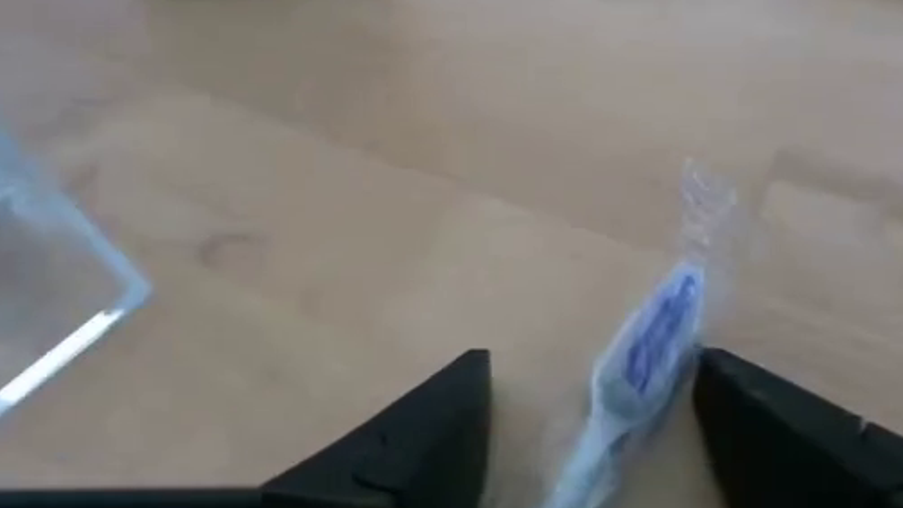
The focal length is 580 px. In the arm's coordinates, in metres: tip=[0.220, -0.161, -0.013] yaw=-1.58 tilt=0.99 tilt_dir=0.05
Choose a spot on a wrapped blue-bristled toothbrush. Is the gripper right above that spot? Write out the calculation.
Wrapped blue-bristled toothbrush: at (652, 350)
Going straight down, the gripper lands at: (593, 373)
Error right in the image ≈ 0.012 m
Error up in the image ≈ 0.004 m
Image right, in the arm's axes = (cos(yaw), sin(yaw)) = (cos(-1.58), sin(-1.58)) = (-0.009, -1.000)
Image up, in the arm's axes = (-sin(yaw), cos(yaw)) = (1.000, -0.009)
Move = error right × image right + error up × image up = 0.012 × (-0.009, -1.000) + 0.004 × (1.000, -0.009) = (0.004, -0.012) m
Goal = tip + move = (0.220, -0.161) + (0.004, -0.012) = (0.224, -0.173) m
Distance to move = √(0.004² + (-0.012)²) = 0.013 m
Lined up (within 0.02 m)? 0.013 < 0.02, so yes
